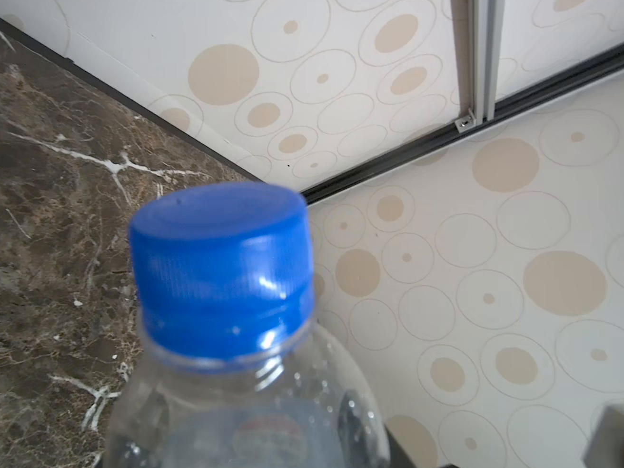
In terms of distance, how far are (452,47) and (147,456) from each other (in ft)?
2.012

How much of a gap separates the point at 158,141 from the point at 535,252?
67.8 centimetres

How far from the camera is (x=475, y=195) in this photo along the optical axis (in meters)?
0.721

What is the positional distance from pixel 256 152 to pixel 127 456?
0.606 m

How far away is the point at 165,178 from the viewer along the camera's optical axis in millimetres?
396

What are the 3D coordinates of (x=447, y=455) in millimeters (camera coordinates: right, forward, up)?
(243, 668, -388)

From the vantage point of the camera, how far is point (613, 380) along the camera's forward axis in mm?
609

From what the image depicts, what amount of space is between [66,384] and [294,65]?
455mm

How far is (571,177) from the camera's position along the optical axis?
0.670m

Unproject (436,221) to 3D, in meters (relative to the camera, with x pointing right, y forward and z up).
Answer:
(0.252, 0.739, 0.026)

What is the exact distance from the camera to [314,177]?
2.609 feet

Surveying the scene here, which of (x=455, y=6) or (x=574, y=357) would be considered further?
(x=574, y=357)

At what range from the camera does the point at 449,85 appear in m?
0.617

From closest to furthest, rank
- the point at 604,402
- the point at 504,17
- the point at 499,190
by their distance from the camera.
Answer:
the point at 504,17
the point at 604,402
the point at 499,190

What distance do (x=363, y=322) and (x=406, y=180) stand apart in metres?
0.316

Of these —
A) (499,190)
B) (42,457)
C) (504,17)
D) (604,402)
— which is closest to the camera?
(42,457)

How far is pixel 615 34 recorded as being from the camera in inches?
24.50

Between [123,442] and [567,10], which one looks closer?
[123,442]

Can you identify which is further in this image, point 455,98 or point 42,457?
point 455,98

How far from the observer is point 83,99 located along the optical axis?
31.1cm

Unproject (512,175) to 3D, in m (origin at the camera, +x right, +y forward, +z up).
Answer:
(0.377, 0.703, 0.107)

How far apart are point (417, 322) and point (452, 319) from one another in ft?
0.212

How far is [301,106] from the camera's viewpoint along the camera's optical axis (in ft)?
1.818
